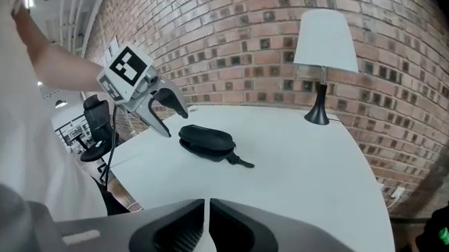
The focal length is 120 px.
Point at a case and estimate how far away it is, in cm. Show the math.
Position in the image: (207, 141)
Endpoints: (213, 160), (220, 130)
Size in the image = √((220 − 213)² + (160 − 130)²) = 31 px
True size ≈ 7.0 cm
Distance = focal length × true size / size in the image = 120 × 7.0 / 31 = 27.1 cm
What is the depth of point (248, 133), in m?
0.35
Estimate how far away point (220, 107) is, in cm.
62.4
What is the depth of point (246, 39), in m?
0.41
